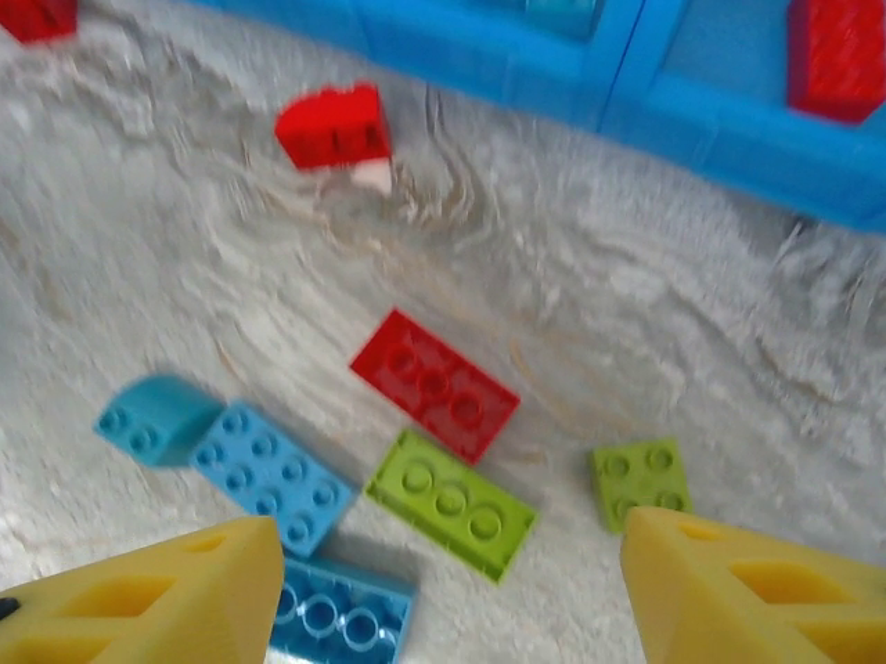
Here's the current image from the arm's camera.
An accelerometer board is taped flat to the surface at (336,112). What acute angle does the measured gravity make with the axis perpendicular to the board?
~0 degrees
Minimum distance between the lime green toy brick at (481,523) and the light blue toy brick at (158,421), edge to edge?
~7.2 centimetres
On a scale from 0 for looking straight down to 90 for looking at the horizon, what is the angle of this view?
~15 degrees
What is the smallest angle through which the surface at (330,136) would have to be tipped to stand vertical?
~2 degrees
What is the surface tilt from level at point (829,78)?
~6 degrees
